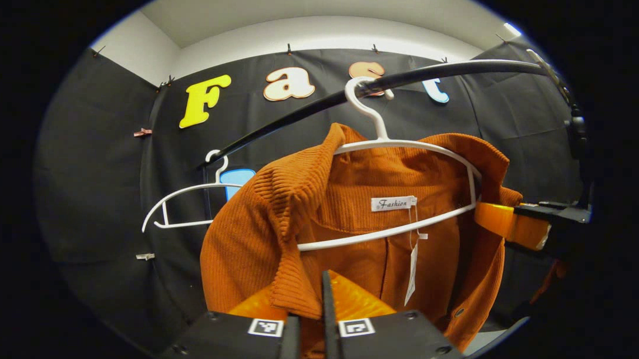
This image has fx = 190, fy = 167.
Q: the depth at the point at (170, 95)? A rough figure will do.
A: In camera coordinates, the point at (170, 95) has a depth of 746 mm.
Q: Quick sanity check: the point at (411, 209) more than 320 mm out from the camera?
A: nope
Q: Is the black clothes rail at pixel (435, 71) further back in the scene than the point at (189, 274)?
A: nope
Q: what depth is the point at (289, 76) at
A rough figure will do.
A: The camera sees the point at (289, 76) at a depth of 811 mm.
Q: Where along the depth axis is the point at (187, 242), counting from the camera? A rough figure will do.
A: Looking through the camera, the point at (187, 242) is about 680 mm away.
